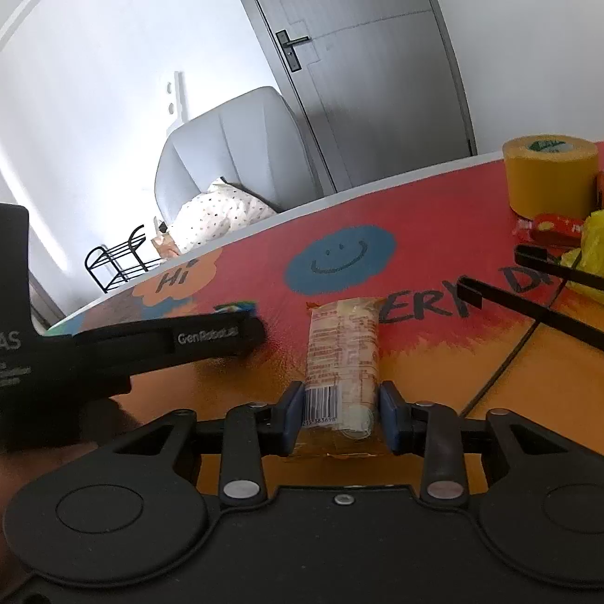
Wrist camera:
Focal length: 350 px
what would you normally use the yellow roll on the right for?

taping or sealing things

need distance the orange-and-white wrapped snack bar at (341, 352) to the yellow tape roll at (551, 174)

19.4 centimetres

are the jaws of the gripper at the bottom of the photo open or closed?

partly open, around a wrapped package

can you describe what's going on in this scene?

a black gripper has its jaws on either side of a small wrapped package on a colorful painted table with a blue smiley face and lettering. another black device reaches in from the left, and there's a yellow roll and some wrapped items on the right. behind the table are a grey chair with a spotted white fabric item on it, a black rack and a grey door.

Which one's nearer, the orange-and-white wrapped snack bar at (341, 352) or the thing at (553, 227)?

the orange-and-white wrapped snack bar

How wide must the gripper open to fit around the orange-and-white wrapped snack bar at (341, 352)?

3.0 centimetres

